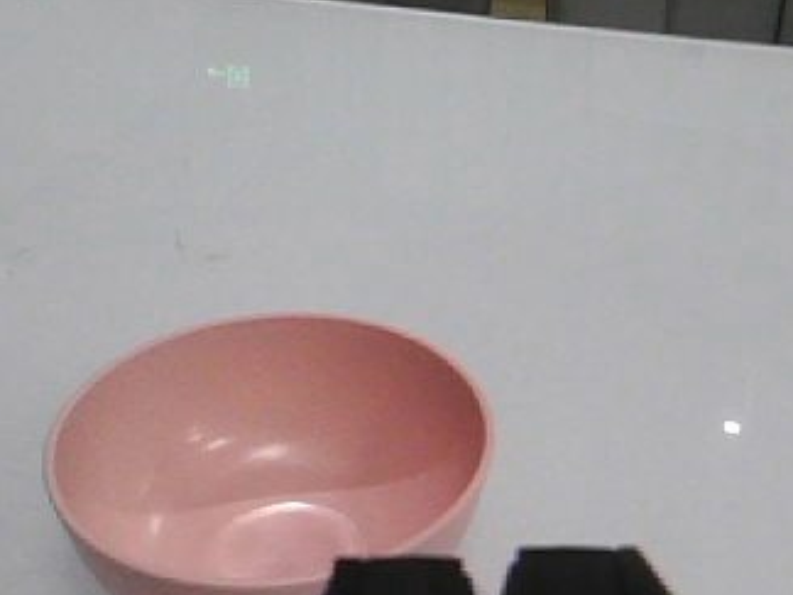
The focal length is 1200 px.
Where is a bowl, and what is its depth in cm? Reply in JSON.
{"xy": [248, 454], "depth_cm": 40.5}
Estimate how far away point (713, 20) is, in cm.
125.6
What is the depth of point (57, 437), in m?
0.36
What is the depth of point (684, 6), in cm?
125.0
